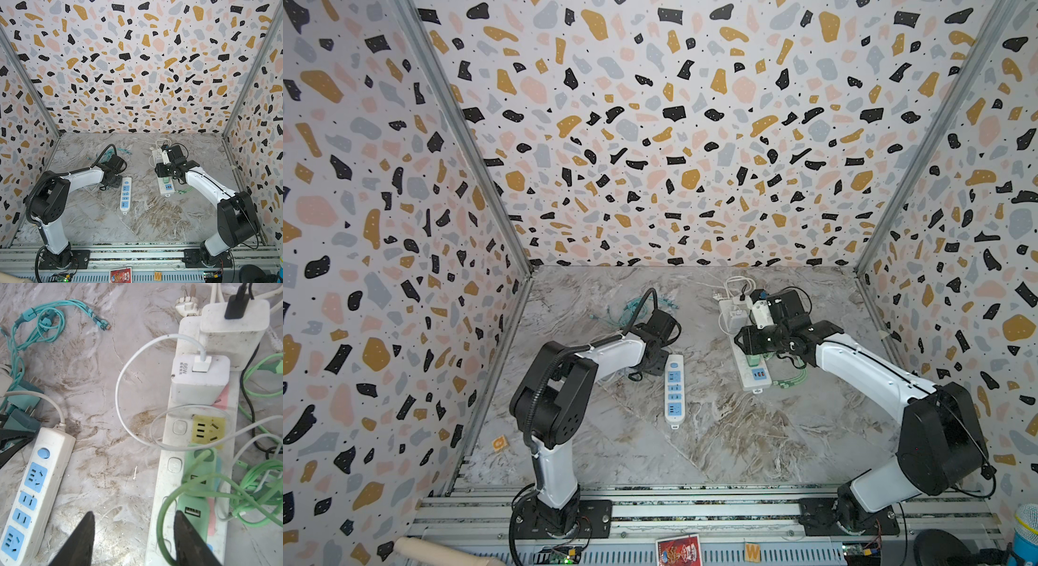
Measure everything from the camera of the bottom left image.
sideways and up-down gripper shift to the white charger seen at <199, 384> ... Right 5.8cm, then up 5.5cm.
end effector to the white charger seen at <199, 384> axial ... 8.6cm.
